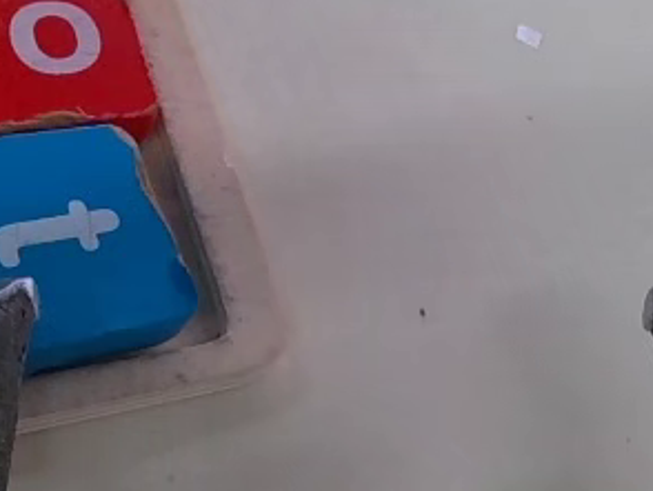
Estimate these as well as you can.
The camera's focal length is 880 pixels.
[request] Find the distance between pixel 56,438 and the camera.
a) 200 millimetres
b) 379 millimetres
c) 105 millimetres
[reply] c
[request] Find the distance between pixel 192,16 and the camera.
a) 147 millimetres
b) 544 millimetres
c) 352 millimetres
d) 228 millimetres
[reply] a
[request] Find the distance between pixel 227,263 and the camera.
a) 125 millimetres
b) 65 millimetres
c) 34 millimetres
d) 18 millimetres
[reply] a
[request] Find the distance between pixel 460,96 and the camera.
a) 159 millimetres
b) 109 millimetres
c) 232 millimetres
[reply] a
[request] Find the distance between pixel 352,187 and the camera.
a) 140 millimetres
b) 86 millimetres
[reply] a
